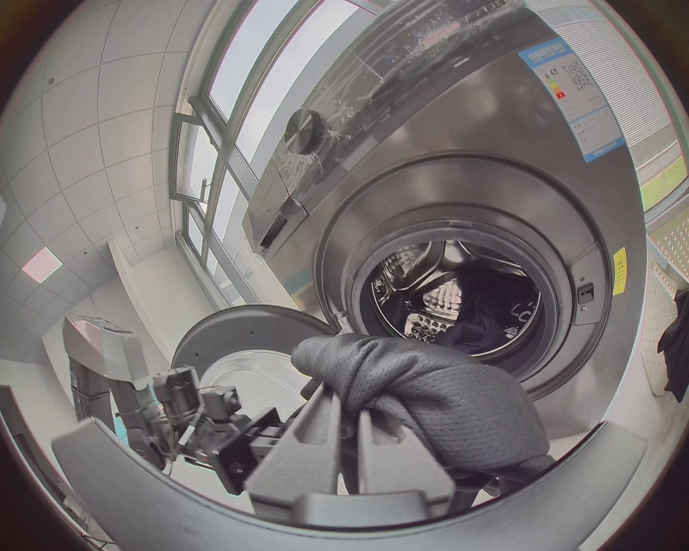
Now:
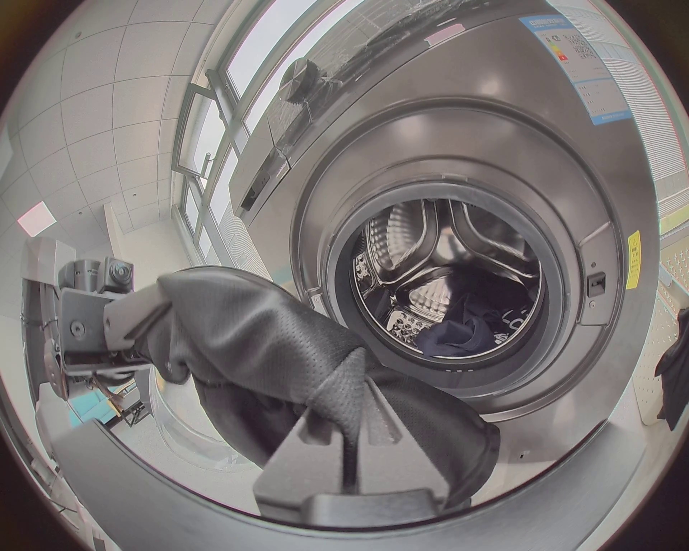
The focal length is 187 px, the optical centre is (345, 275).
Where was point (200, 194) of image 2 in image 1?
[201, 218]
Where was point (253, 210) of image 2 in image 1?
[272, 247]
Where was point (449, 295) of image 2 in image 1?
[460, 293]
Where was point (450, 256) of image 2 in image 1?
[457, 259]
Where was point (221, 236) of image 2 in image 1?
[226, 254]
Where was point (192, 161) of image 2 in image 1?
[188, 187]
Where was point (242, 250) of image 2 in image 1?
[248, 265]
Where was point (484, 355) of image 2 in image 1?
[498, 350]
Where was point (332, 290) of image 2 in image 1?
[357, 313]
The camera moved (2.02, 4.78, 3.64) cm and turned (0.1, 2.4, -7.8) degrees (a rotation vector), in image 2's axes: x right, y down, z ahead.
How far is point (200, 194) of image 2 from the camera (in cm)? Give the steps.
Same point in image 1: (201, 218)
Lens distortion: too large to triangulate
Depth by eye ≈ 218.9 cm
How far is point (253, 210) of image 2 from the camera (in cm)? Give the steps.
Same point in image 1: (272, 247)
Lens distortion: too large to triangulate
Depth by eye ≈ 32.2 cm
